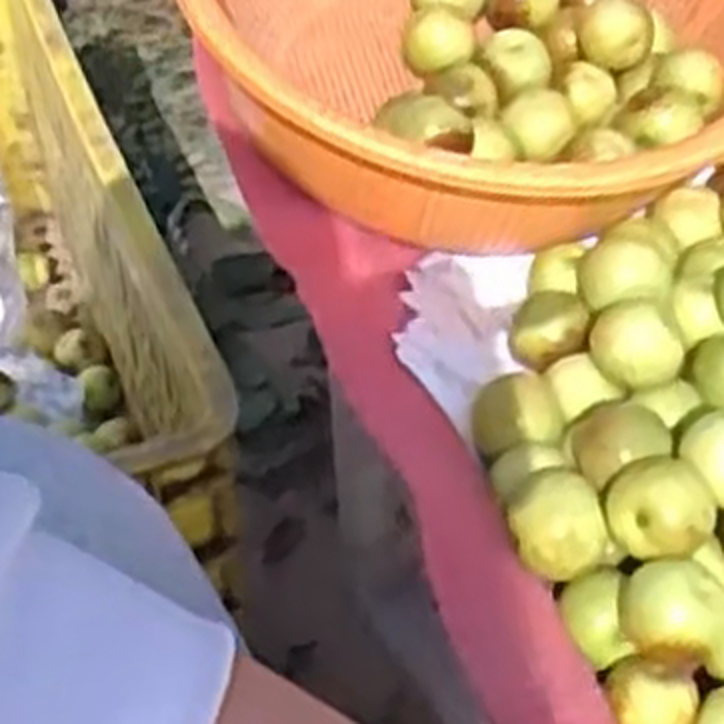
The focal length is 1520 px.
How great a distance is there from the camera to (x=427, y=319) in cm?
61.3

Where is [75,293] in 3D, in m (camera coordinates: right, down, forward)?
(-0.223, -0.054, 1.173)

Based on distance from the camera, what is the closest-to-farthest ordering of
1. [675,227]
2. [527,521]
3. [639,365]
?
[527,521] < [639,365] < [675,227]

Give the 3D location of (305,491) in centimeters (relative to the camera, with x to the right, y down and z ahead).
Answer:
(-3.8, 8.6, 102.4)

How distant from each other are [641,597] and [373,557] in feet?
1.547

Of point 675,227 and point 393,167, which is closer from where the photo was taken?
point 393,167

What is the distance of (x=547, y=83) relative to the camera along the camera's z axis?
2.195 ft

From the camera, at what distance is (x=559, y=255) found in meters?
0.621

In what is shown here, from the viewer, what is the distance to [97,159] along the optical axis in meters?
0.859

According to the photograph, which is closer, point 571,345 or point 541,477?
point 541,477

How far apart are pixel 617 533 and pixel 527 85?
24.8 cm

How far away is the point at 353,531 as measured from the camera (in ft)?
3.126

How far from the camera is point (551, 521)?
19.54 inches

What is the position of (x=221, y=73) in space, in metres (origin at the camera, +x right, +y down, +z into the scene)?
(-0.055, -0.113, 0.591)

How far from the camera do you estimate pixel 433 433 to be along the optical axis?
544 mm

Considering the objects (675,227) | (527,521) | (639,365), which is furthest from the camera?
(675,227)

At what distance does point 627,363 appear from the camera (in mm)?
553

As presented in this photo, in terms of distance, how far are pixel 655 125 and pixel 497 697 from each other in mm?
272

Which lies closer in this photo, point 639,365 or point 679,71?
point 639,365

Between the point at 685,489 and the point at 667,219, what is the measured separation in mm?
185

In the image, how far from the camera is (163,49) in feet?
4.672

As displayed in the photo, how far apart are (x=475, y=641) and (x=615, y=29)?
12.59 inches
